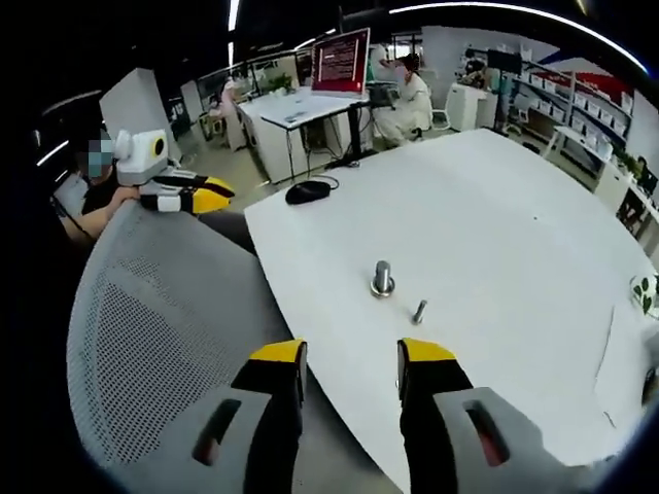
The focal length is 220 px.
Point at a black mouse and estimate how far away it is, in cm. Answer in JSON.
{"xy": [310, 190], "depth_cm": 50.3}
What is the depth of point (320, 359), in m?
0.267
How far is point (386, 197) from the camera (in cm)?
49.1
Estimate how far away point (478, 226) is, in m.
0.396
